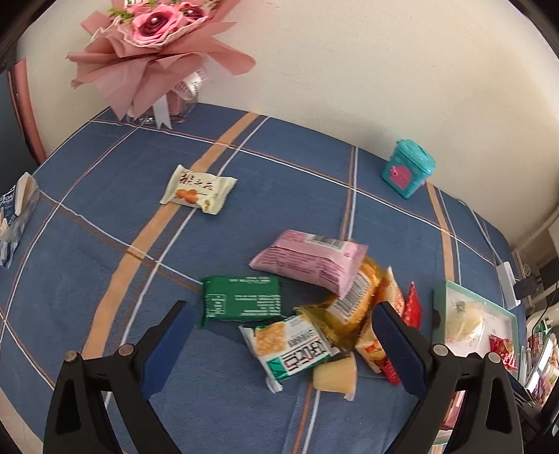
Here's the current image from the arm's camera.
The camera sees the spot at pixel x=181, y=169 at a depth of 11.2 inches.
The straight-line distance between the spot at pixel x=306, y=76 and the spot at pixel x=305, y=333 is 17.1 inches.
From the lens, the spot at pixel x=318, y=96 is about 15.4 inches away.
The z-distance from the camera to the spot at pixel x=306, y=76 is 14.3 inches.
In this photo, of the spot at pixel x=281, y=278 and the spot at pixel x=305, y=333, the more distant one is the spot at pixel x=281, y=278.
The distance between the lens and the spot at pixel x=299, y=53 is 13.0 inches.
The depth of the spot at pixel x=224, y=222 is 10.4 inches.
